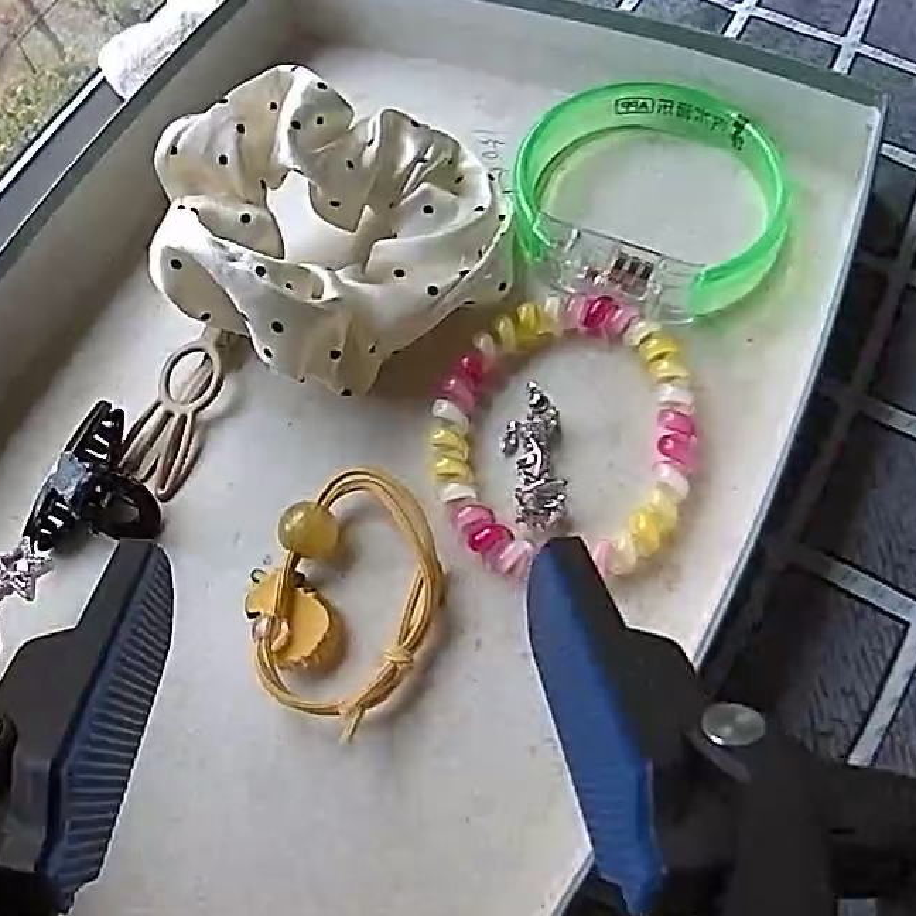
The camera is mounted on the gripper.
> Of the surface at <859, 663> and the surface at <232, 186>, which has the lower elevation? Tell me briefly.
It's the surface at <859, 663>.
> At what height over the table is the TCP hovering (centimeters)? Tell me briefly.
The tips are 7.3 centimeters up.
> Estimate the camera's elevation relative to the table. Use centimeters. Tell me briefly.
It's 19.8 centimeters up.
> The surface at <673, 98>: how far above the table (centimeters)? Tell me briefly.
Its height is 1.5 centimeters.
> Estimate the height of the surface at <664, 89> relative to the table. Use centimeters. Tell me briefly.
Its height is 1.8 centimeters.
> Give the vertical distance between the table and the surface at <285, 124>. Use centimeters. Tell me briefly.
Its height is 5.5 centimeters.
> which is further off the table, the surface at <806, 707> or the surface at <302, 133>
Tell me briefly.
The surface at <302, 133> is higher.
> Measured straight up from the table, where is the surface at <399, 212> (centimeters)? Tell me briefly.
It's 2.6 centimeters up.
